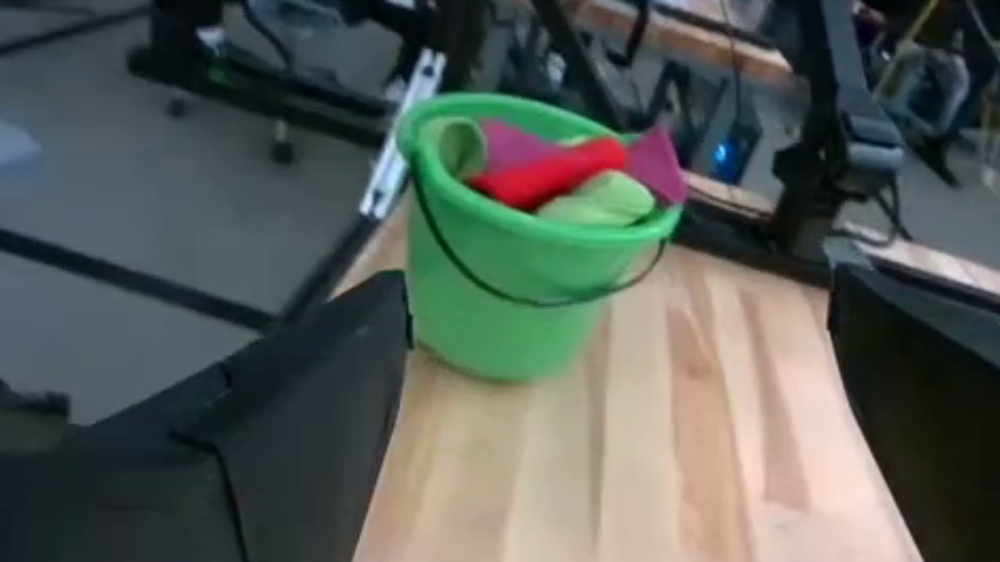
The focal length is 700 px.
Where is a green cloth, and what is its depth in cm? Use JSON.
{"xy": [611, 201], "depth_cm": 35.4}
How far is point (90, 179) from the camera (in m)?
1.829
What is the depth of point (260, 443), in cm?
6.4
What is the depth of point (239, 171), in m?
2.087
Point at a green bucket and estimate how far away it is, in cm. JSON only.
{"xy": [513, 277], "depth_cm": 35.3}
